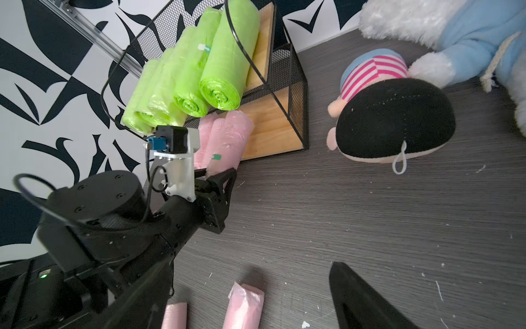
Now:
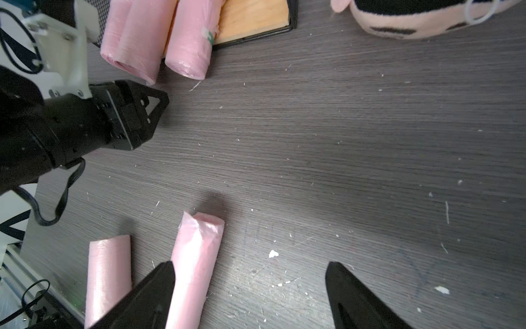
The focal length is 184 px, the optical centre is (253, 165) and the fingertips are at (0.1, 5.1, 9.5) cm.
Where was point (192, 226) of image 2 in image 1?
[241, 294]
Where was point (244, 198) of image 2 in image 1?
[279, 272]
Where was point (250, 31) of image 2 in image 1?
[278, 151]
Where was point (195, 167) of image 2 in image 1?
[241, 245]
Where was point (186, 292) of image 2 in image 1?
out of view
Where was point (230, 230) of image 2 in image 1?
[269, 301]
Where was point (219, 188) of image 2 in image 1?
[259, 263]
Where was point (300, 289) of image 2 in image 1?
out of view
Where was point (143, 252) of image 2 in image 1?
[196, 320]
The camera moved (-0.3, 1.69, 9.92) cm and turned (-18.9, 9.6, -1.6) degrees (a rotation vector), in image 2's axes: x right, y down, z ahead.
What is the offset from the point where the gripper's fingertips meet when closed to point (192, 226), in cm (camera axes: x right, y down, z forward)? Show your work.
Match in image 1: (241, 294)
Lens distortion: small
Without the rotation = (241, 294) rotated by (18.9, -9.6, 1.6) degrees = (211, 219)
Parallax in x = 211 - 192 = 19 px
Pixels from centre = 211 - 253 = -42 px
Depth = (focal length × move right - pixels from centre × move ahead) / parallax = (184 × (-0.3) - (-42) × 9.92) / 19 = (-55.2 - (-416.64)) / 19 = 361.44 / 19 = 19.0 cm
Right of the camera ≈ -6.2 cm
Down from the camera ≈ 5.8 cm
Offset = (right, down, depth) - fingertips = (-6.2, 5.8, 19.0) - (0.1, 5.1, 9.5) = (-6.3, 0.7, 9.5) cm
Would the fingertips close on that exact spot? no
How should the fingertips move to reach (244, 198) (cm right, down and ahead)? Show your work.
Match in image 1: (279, 272)
Lens distortion: small
Without the rotation = (279, 272) rotated by (18.9, -9.6, 1.6) degrees = (245, 201)
Parallax in y = 201 - 198 = 3 px, too small to triangulate
Estimated depth ≈ 21.8 cm
Right of the camera ≈ -1.0 cm
Down from the camera ≈ 3.5 cm
Offset = (right, down, depth) - fingertips = (-1.0, 3.5, 21.8) - (0.1, 5.1, 9.5) = (-1.1, -1.6, 12.3) cm
Would the fingertips close on that exact spot? no
